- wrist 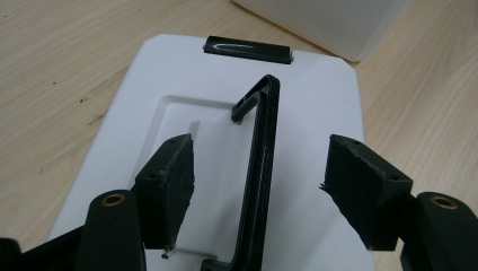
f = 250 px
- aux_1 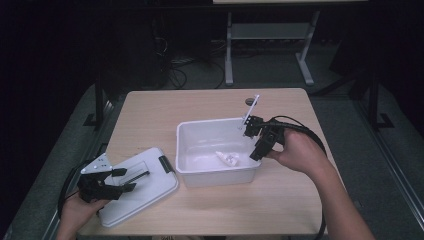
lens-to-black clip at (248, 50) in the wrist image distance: 193 millimeters.
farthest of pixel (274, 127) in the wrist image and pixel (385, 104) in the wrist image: Pixel (385, 104) in the wrist image.
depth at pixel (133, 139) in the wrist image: 160 millimeters.
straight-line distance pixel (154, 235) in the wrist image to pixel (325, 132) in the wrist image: 131 millimeters.
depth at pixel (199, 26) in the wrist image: 243 millimeters.
